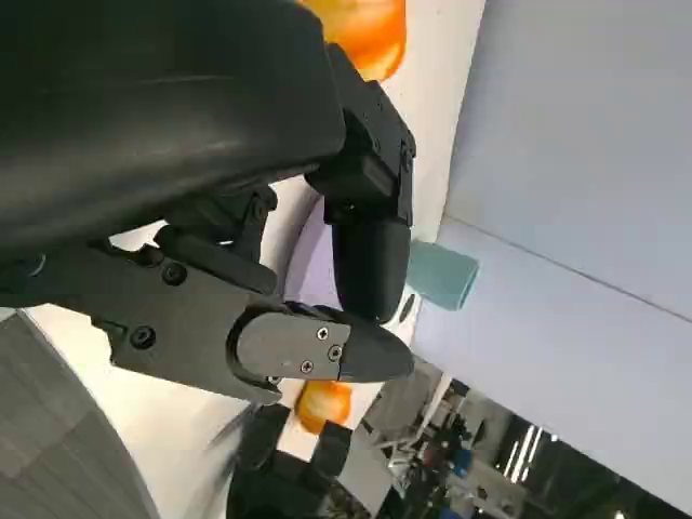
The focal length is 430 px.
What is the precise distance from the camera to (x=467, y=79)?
22.58 inches

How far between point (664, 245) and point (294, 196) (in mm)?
499

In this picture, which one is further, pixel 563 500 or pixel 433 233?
pixel 563 500

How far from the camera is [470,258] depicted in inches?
23.72

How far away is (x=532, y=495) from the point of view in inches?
142.06

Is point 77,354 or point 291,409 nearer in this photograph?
point 77,354

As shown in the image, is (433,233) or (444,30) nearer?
(444,30)

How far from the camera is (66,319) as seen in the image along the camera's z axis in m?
0.180

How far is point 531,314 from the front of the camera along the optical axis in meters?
0.725

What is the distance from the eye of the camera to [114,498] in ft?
4.330

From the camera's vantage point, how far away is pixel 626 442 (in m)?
0.744

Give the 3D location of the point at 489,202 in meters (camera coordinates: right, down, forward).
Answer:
(0.213, -0.091, 0.660)

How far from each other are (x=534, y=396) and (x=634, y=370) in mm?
207

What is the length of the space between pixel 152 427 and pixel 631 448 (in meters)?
0.813

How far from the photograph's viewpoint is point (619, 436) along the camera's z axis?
29.41 inches

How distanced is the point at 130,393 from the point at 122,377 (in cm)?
1.5

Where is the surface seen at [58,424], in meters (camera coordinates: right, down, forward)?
(-0.713, 0.399, 1.025)

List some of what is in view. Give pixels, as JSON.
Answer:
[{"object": "plate", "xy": [307, 275]}]
